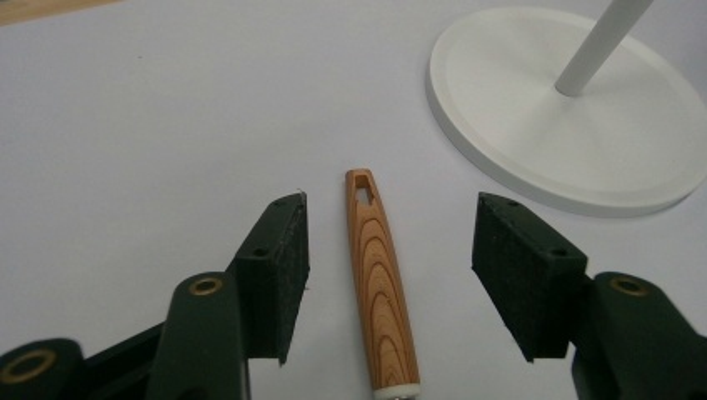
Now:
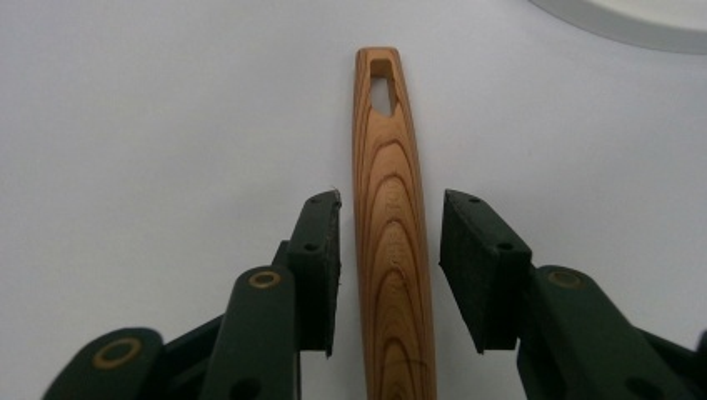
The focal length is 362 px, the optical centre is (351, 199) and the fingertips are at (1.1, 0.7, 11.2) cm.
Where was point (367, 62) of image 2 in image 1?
[353, 177]
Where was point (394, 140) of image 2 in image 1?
[373, 218]
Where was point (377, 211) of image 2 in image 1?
[367, 258]
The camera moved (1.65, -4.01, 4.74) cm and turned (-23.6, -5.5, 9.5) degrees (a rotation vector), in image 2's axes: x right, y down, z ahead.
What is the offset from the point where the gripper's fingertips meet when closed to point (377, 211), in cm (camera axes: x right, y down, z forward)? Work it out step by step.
In image 1: (367, 258)
Lens distortion: small
With the camera's turn undone = (367, 258) rotated by (23.6, 5.5, -9.5) degrees = (400, 100)
Disparity in y = 100 - 211 = -111 px
Pixels from centre = 100 - 199 = -99 px
Depth = (focal length * move down - pixels from centre * move ahead) / disparity = (362 * (-4.01) - (-99) * 4.74) / (-111) = (-1451.62 - (-469.26)) / (-111) = -982.36 / (-111) = 8.9 cm
Right of the camera = (x - centre x) * depth / focal length = (377 - 351) * 8.9 / 362 = 0.6 cm
Down from the camera = (y - centre y) * depth / focal length = (211 - 199) * 8.9 / 362 = 0.3 cm
Offset = (right, down, depth) - fingertips = (0.6, 0.3, 8.9) - (1.1, 0.7, 11.2) = (-0.5, -0.4, -2.3) cm
If I closed now, would that point be between the fingertips? maybe
